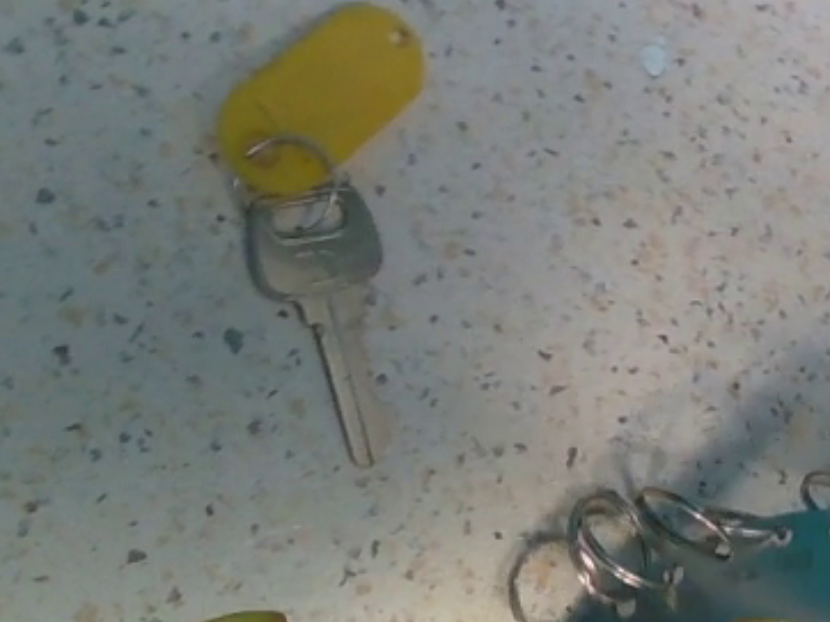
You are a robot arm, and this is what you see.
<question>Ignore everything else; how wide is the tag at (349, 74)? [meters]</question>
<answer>Around 0.022m across.</answer>
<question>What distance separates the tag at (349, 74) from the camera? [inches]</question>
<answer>Depth: 6.7in.</answer>
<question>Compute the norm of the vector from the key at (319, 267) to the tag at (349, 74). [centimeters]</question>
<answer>About 3.8cm.</answer>
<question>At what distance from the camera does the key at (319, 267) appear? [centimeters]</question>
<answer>I'd estimate 16.6cm.</answer>
